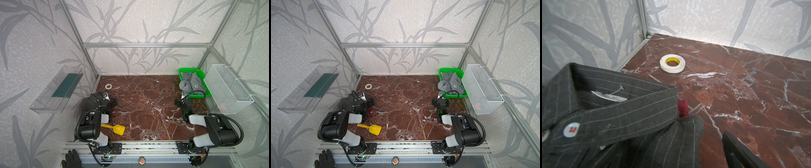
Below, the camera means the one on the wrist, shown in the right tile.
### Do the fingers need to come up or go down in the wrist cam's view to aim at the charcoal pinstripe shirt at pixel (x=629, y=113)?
Camera frame says up.

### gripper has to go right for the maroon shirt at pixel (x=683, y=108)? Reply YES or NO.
YES

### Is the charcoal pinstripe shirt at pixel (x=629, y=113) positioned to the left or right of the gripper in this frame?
My answer: left.

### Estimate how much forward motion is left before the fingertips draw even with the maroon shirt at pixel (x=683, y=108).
The maroon shirt at pixel (x=683, y=108): 0.058 m.

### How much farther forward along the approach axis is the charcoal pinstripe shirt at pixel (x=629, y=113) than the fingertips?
0.008 m.

